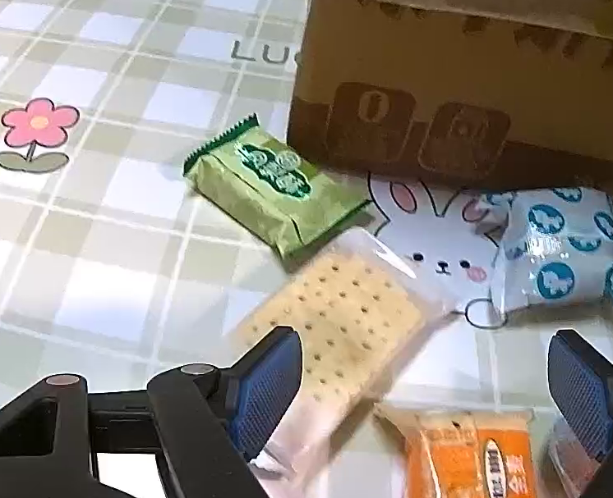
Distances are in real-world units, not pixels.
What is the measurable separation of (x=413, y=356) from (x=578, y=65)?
0.473 feet

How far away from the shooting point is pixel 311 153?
299 millimetres

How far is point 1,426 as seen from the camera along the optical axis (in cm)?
8.5

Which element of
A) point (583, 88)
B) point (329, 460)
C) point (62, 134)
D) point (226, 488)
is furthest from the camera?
point (62, 134)

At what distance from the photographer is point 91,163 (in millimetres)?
288

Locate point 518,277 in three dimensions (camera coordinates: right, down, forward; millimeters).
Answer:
(90, 13, 254)

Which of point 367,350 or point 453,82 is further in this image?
point 453,82

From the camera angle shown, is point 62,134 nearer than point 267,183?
No

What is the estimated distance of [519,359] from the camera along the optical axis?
249 mm

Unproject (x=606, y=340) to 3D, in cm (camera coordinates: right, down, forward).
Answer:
(13.7, 4.5, 26.0)

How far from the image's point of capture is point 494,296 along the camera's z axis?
256 millimetres

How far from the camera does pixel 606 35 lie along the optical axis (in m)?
0.23

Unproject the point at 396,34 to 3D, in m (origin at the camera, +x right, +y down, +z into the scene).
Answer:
(0.035, -0.089, 0.243)

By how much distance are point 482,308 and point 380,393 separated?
0.218 feet

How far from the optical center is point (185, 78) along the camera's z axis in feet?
1.12

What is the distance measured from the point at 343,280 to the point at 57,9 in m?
0.28

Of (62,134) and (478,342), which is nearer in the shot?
(478,342)

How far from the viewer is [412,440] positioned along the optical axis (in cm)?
19.4

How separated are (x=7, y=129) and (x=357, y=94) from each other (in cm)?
18.3

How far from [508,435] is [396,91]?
15.4 cm

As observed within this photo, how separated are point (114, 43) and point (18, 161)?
113 mm

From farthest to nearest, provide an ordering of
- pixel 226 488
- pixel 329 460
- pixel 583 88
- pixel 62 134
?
pixel 62 134 > pixel 583 88 > pixel 329 460 > pixel 226 488

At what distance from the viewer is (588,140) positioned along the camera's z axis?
0.27 metres
